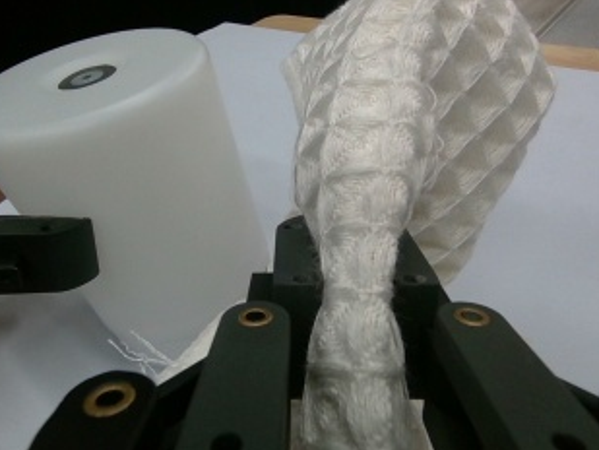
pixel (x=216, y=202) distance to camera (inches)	6
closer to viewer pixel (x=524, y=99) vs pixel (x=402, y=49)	pixel (x=402, y=49)
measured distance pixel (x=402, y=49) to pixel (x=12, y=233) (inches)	5
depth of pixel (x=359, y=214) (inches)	3
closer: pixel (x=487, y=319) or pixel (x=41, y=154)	pixel (x=487, y=319)
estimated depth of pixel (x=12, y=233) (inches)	5
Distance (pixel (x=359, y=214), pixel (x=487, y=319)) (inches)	1
